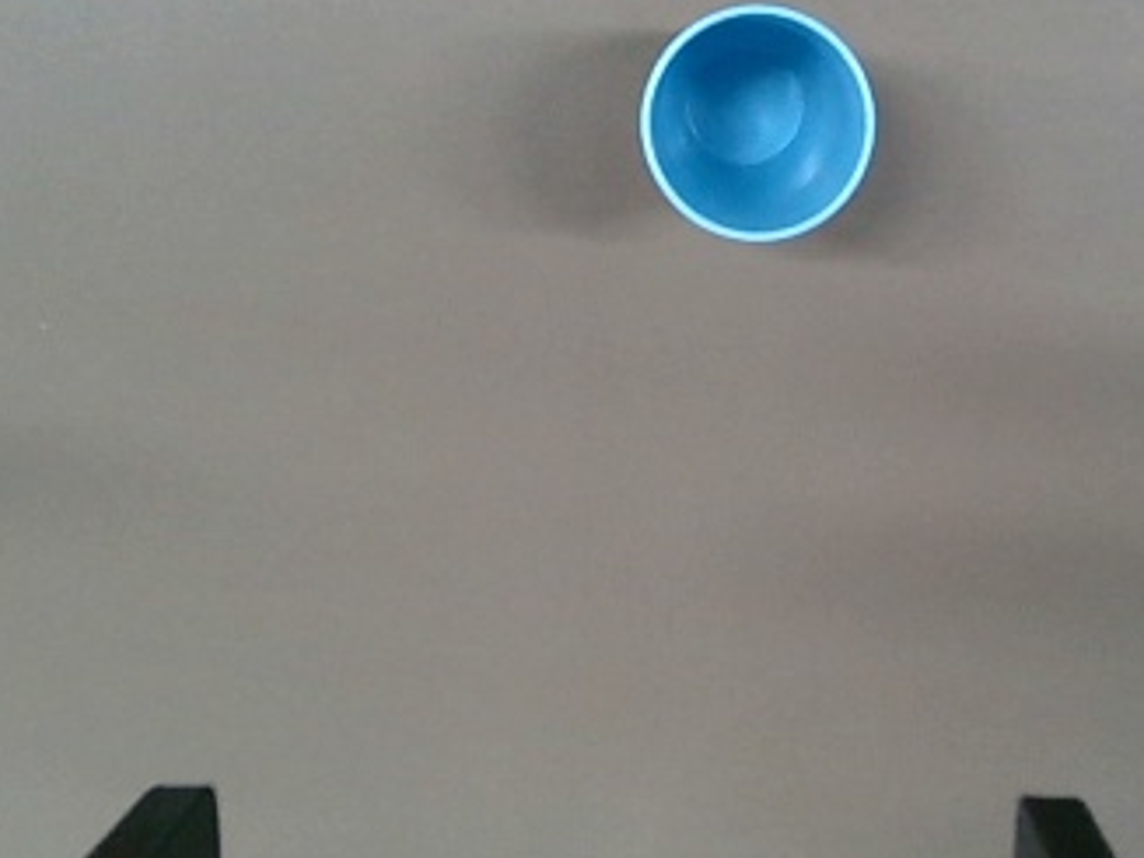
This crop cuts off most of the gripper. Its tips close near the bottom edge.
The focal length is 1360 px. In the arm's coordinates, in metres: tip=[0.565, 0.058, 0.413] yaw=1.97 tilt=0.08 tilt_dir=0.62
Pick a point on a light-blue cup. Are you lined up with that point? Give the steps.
Light-blue cup: at (760, 99)
Where the gripper would land: (664, 278)
Error right in the picture ~ 0.041 m
Error up in the picture ~ 0.074 m
Picture right, in the arm's axes = (cos(yaw), sin(yaw)) = (cos(1.97), sin(1.97)) = (-0.389, 0.921)
Picture up, in the arm's axes = (-sin(yaw), cos(yaw)) = (-0.921, -0.389)
Move = error right * picture right + error up * picture up = 0.041 * (-0.389, 0.921) + 0.074 * (-0.921, -0.389) = (-0.084, 0.009) m
New position = tip + move = (0.565, 0.058) + (-0.084, 0.009) = (0.481, 0.067) m
Length of the move = sqrt((-0.084)**2 + 0.009**2) = 0.084 m
Lined up (within 0.02 m)? 0.084 >= 0.02, so no
